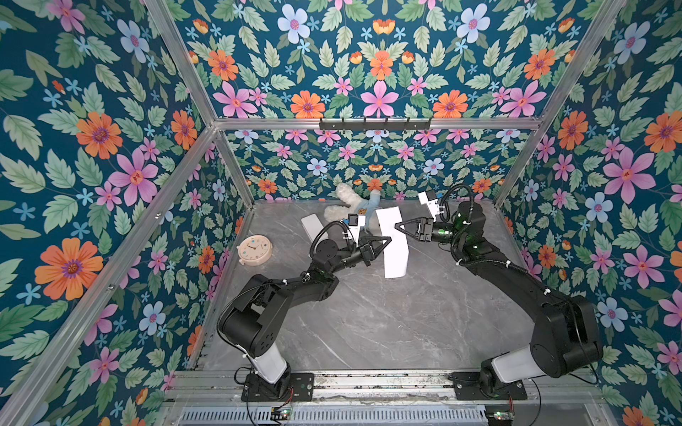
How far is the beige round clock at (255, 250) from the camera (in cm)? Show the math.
True size: about 14.3 cm
Edge pixels: (237, 250), (273, 250)
Size in pixels = 273 - 237 = 36 px
Focal length: about 260 px
Distance from the camera = focal length * true size / size in pixels = 260 * 14.3 / 36 = 103.3 cm
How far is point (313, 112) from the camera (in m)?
0.928
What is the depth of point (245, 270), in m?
1.000
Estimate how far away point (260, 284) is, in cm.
50.3
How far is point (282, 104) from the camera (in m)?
0.907
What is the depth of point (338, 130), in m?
0.989
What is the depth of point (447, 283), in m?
0.974
